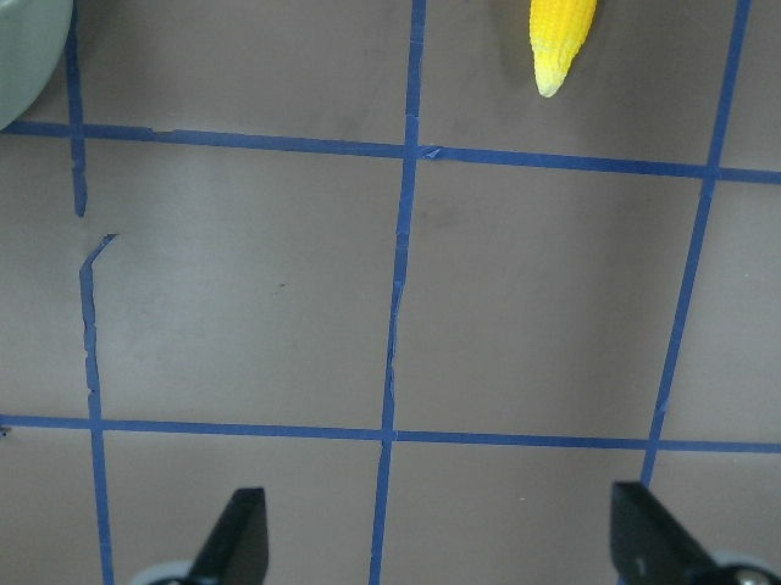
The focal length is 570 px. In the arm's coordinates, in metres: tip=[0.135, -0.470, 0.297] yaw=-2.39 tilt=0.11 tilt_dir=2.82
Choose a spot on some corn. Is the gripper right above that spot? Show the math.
Corn: pixel (559, 23)
Where the gripper would land: (390, 291)
Gap right in the picture ≈ 0.114 m
Gap up in the picture ≈ 0.186 m
Picture right, in the arm's axes = (cos(yaw), sin(yaw)) = (cos(-2.39), sin(-2.39)) = (-0.731, -0.683)
Picture up, in the arm's axes = (-sin(yaw), cos(yaw)) = (0.683, -0.731)
Move = gap right · picture right + gap up · picture up = 0.114 · (-0.731, -0.683) + 0.186 · (0.683, -0.731) = (0.044, -0.214) m
New position = tip + move = (0.135, -0.470) + (0.044, -0.214) = (0.179, -0.684) m
Length of the move = √(0.044² + (-0.214)²) = 0.218 m
Lined up (within 0.02 m)? 0.218 ≥ 0.02, so no
